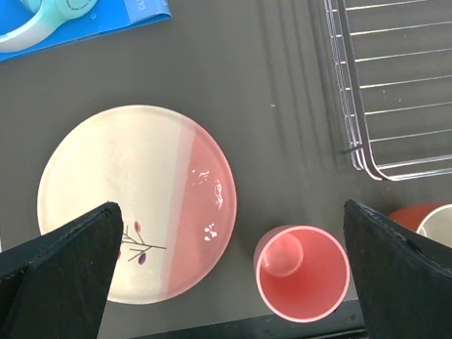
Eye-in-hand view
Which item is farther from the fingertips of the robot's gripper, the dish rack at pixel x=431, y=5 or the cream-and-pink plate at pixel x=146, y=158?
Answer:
The dish rack.
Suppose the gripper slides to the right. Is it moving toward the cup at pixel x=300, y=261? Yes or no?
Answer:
Yes.
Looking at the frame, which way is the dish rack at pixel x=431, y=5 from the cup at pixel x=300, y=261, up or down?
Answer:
Up.
